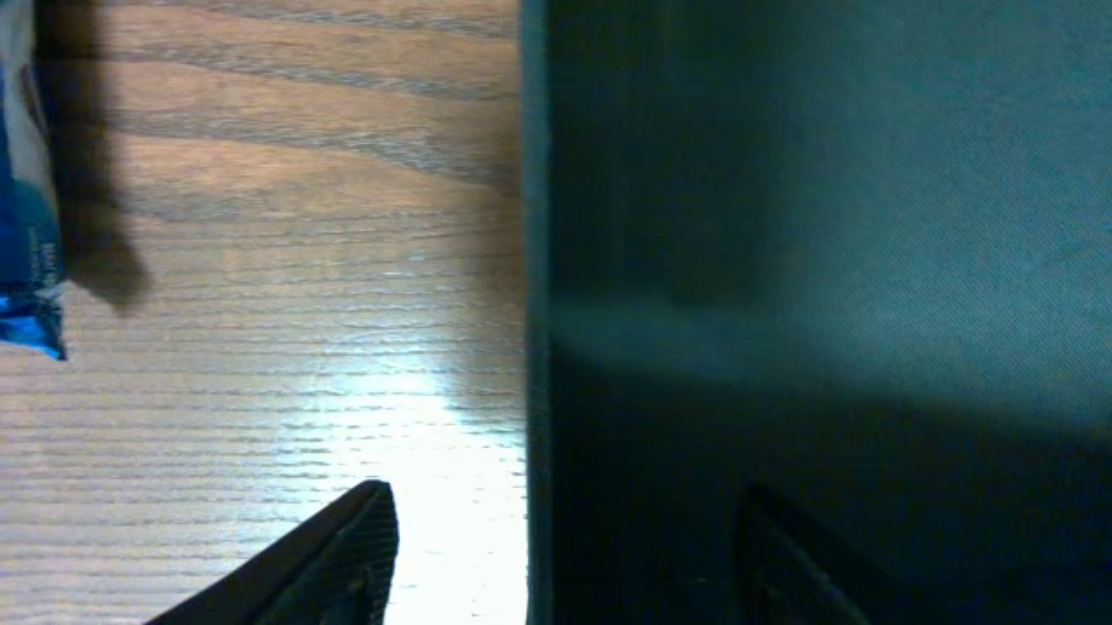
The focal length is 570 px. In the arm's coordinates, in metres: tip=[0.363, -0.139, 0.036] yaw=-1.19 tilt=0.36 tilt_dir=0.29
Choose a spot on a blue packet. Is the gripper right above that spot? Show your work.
Blue packet: pixel (32, 276)
Going straight down, the gripper lands at: (550, 437)
Error right in the image ≈ -0.106 m
Error up in the image ≈ 0.038 m
Image right, in the arm's axes = (cos(yaw), sin(yaw)) = (cos(-1.19), sin(-1.19)) = (0.372, -0.928)
Image up, in the arm's axes = (-sin(yaw), cos(yaw)) = (0.928, 0.372)
Move = error right · image right + error up · image up = -0.106 · (0.372, -0.928) + 0.038 · (0.928, 0.372) = (-0.004, 0.113) m
Goal = tip + move = (0.363, -0.139) + (-0.004, 0.113) = (0.359, -0.026) m
Length of the move = √((-0.004)² + 0.113²) = 0.113 m
Lined up (within 0.02 m)? 0.113 ≥ 0.02, so no
